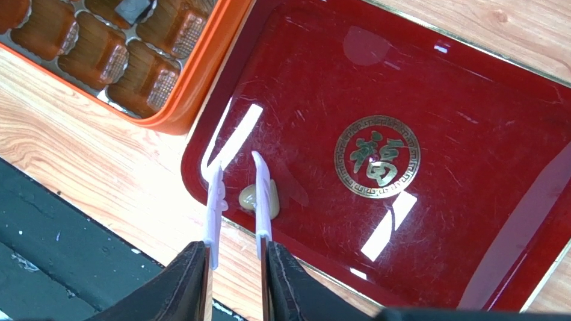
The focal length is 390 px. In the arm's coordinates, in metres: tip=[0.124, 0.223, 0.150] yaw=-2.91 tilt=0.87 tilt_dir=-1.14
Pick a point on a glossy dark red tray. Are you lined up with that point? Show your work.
Glossy dark red tray: pixel (444, 158)
Going straight down, the gripper lands at: (278, 224)
Gap right in the image ~ 0.109 m
Gap up in the image ~ 0.044 m
Image right, in the arm's axes = (cos(yaw), sin(yaw)) = (cos(-2.91), sin(-2.91)) = (-0.973, -0.230)
Image up, in the arm's axes = (-sin(yaw), cos(yaw)) = (0.230, -0.973)
Move = gap right * image right + gap up * image up = 0.109 * (-0.973, -0.230) + 0.044 * (0.230, -0.973) = (-0.096, -0.068) m
New position = tip + move = (0.124, 0.223) + (-0.096, -0.068) = (0.028, 0.155) m
Distance to move = sqrt((-0.096)**2 + (-0.068)**2) = 0.118 m
Lined up (within 0.02 m)? 0.118 >= 0.02, so no
